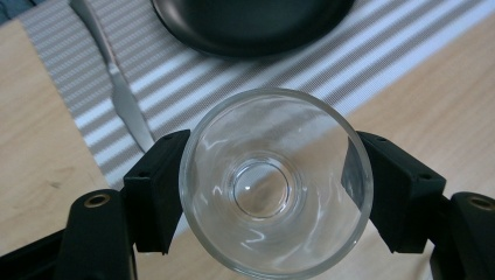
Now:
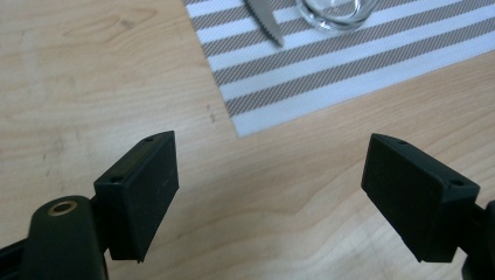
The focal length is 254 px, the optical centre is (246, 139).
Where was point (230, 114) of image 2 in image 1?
hidden
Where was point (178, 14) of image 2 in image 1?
[89, 166]
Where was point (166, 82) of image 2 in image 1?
hidden
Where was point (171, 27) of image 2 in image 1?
[86, 178]
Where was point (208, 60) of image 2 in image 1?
hidden
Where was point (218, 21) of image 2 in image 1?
[119, 162]
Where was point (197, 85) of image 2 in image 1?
hidden
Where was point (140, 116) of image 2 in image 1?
hidden
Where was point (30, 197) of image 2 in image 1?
out of view
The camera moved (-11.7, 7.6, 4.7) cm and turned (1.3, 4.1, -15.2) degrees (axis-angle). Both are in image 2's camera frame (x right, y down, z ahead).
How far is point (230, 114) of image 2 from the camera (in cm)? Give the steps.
Same point in image 1: hidden, so can't triangulate
Estimated depth ≈ 16.0 cm
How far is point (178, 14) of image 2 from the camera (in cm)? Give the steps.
Same point in image 1: (89, 166)
Lens distortion: small
Without the rotation = (89, 166) rotated by (-1.3, -4.1, 15.2) degrees = (60, 126)
Disparity in x = 60 - 178 = -118 px
Pixels from centre = 60 - 246 = -186 px
Depth = (focal length · move right - pixels from centre · move ahead) / disparity = (254 · (-11.7) - (-186) · 4.7) / (-118) = (-2971.8 - (-874.2)) / (-118) = -2097.6 / (-118) = 17.8 cm
